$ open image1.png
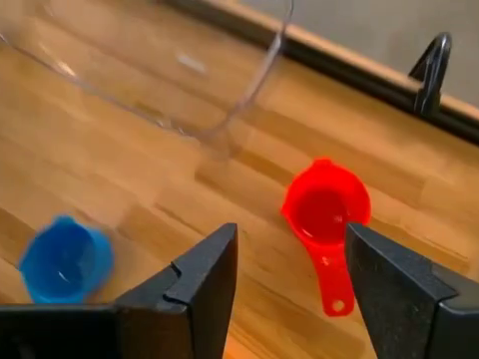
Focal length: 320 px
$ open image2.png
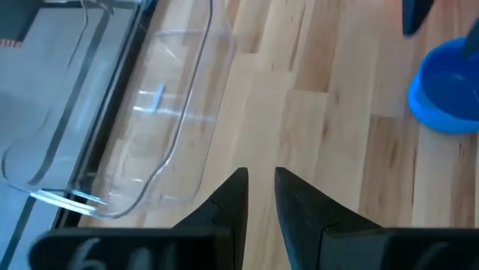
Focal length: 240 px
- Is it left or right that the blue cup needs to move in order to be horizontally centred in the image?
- Left
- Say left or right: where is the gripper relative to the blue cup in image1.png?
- Right
